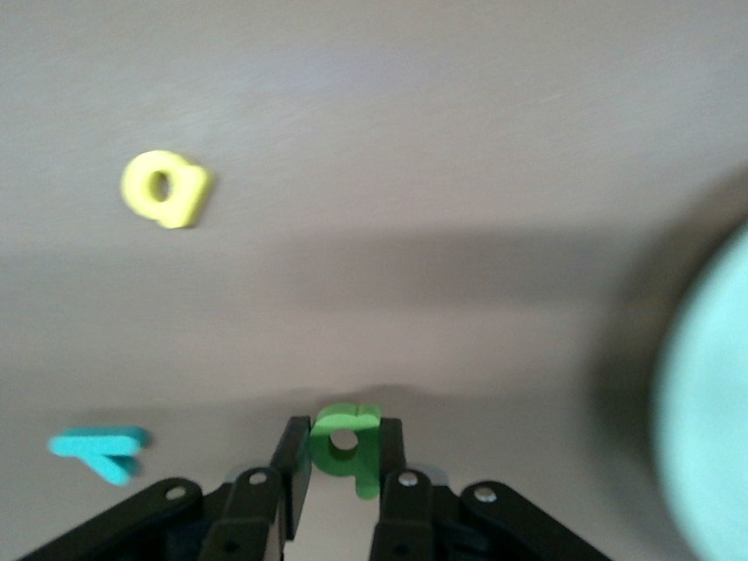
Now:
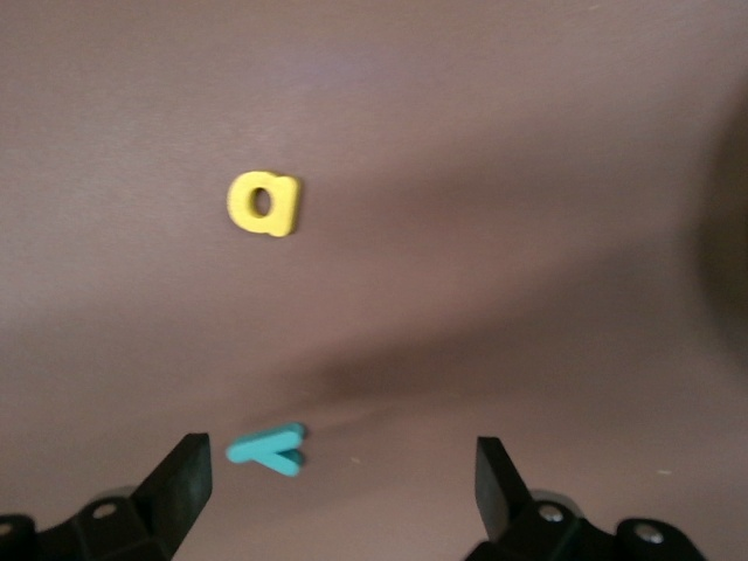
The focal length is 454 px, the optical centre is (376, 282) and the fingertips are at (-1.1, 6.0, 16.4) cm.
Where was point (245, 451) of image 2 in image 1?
[70, 445]
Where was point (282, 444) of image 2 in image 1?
[113, 448]
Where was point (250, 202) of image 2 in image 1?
[147, 184]
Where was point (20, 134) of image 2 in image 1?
out of view
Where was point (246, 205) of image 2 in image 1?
[141, 185]
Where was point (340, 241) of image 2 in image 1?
[239, 250]
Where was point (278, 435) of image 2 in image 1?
[113, 437]
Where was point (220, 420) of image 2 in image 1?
[54, 403]
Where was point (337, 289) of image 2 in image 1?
[222, 299]
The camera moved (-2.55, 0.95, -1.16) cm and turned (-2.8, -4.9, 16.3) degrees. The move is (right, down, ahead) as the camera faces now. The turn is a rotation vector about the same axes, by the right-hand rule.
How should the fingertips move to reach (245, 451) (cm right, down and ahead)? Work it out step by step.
In image 1: (70, 445)
Lens distortion: small
Without the rotation = (70, 445) rotated by (2.8, 4.9, -16.3) degrees = (178, 482)
Shift in x = 178 − 245 = -67 px
Pixels from centre = 178 − 376 = -198 px
Depth = (focal length × move right − pixels from centre × move ahead) ÷ shift = (454 × (-2.55) − (-198) × (-1.16)) ÷ (-67) = (-1157.7 − 229.68) ÷ (-67) = -1387.38 ÷ (-67) = 20.7 cm
Right of the camera = (x − centre x) × depth ÷ focal length = (245 − 376) × 20.7 ÷ 454 = -6.0 cm
Down from the camera = (y − centre y) × depth ÷ focal length = (451 − 282) × 20.7 ÷ 454 = 7.7 cm
From the fingertips = (right, down, depth) − fingertips = (-6.0, 7.7, 20.7) − (-1.1, 6.0, 16.4) = (-4.9, 1.7, 4.3) cm
Between the fingers? no
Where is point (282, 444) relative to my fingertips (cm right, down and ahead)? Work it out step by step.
In image 1: (113, 448)
Lens distortion: small
Without the rotation = (113, 448) rotated by (2.8, 4.9, -16.3) degrees = (216, 475)
Shift in x = 216 − 282 = -66 px
Pixels from centre = 216 − 376 = -160 px
Depth = (focal length × move right − pixels from centre × move ahead) ÷ shift = (454 × (-2.55) − (-160) × (-1.16)) ÷ (-66) = (-1157.7 − 185.6) ÷ (-66) = -1343.3 ÷ (-66) = 20.4 cm
Right of the camera = (x − centre x) × depth ÷ focal length = (282 − 376) × 20.4 ÷ 454 = -4.2 cm
Down from the camera = (y − centre y) × depth ÷ focal length = (444 − 282) × 20.4 ÷ 454 = 7.3 cm
From the fingertips = (right, down, depth) − fingertips = (-4.2, 7.3, 20.4) − (-1.1, 6.0, 16.4) = (-3.1, 1.3, 4.0) cm
Between the fingers? no
